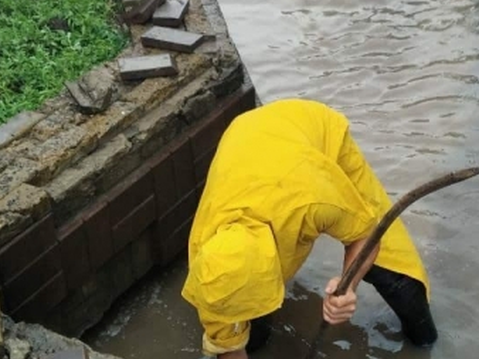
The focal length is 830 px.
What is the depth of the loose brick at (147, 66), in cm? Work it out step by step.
Opposite edges: (118, 71), (176, 65)
Real span: about 27.9 cm
Span in pixels = sqrt((176 - 118)^2 + (71 - 65)^2) = 58 px
Distance = focal length * real span / span in pixels = 830 * 27.9 / 58 = 399.3 cm
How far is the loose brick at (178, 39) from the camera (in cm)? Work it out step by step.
Opposite edges: (141, 35), (201, 43)
Real span: about 31.0 cm
Span in pixels = sqrt((201 - 141)^2 + (43 - 35)^2) = 61 px
Distance = focal length * real span / span in pixels = 830 * 31.0 / 61 = 421.8 cm
